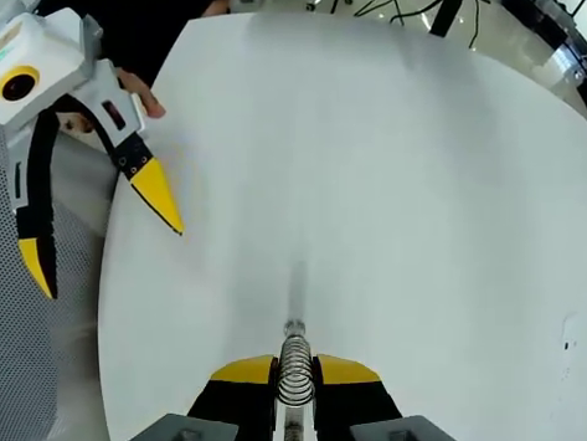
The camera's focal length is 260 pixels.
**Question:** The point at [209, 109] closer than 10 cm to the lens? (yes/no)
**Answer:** no

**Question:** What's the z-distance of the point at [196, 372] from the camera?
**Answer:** 18.4 cm.

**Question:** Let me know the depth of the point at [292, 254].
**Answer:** It's about 21.5 cm away.

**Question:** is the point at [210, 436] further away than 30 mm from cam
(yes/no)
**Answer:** yes

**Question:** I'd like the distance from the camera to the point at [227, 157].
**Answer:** The point at [227, 157] sits about 24.0 cm away.

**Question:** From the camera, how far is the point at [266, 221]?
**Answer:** It's 22.2 cm away.

